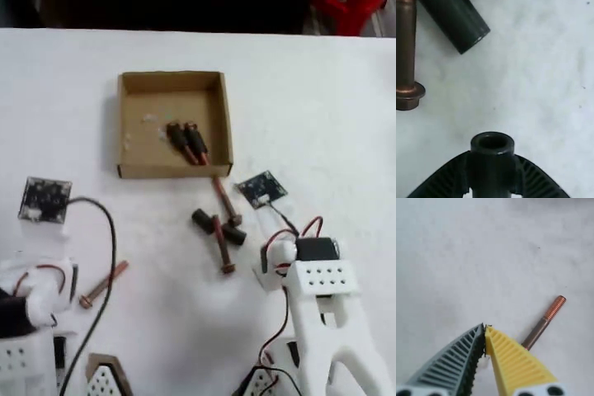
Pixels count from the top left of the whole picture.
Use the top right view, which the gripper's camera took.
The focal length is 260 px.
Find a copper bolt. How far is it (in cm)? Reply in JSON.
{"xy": [403, 53], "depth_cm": 11.9}
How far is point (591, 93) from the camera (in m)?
0.149
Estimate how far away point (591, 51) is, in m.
0.143
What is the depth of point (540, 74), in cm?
14.5
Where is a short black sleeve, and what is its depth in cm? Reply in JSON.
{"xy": [491, 189], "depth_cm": 12.2}
